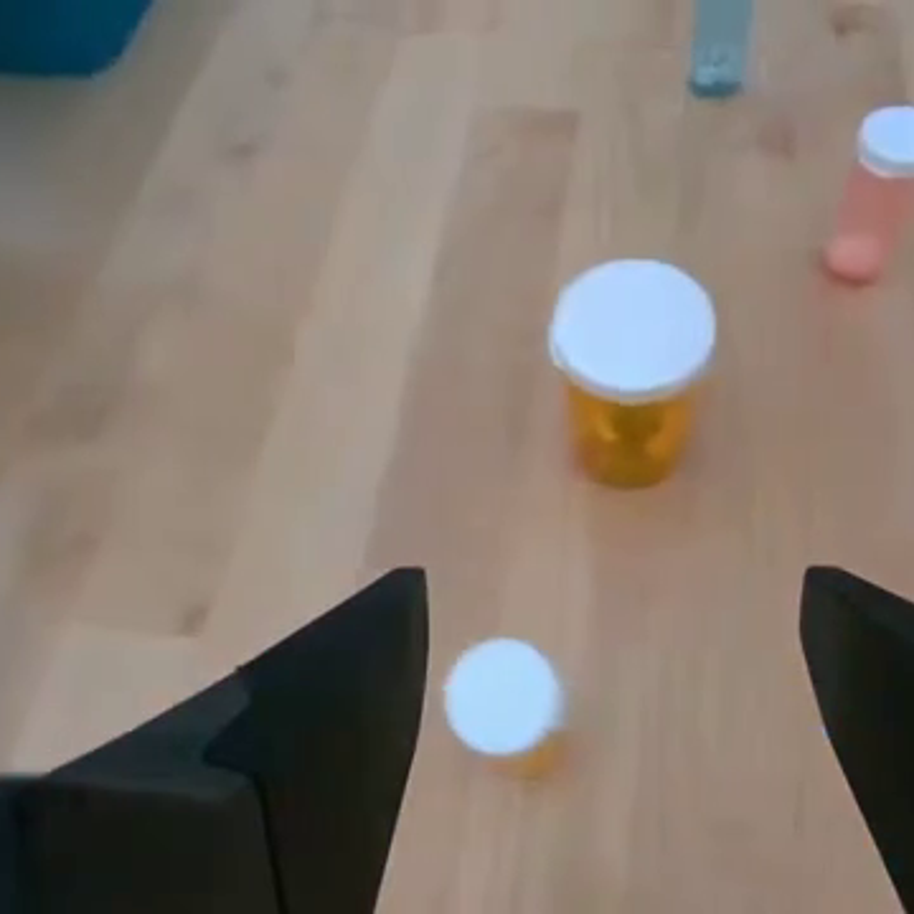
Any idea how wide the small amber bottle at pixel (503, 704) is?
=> 1.1 inches
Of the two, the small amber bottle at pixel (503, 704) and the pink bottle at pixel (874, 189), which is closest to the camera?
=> The small amber bottle
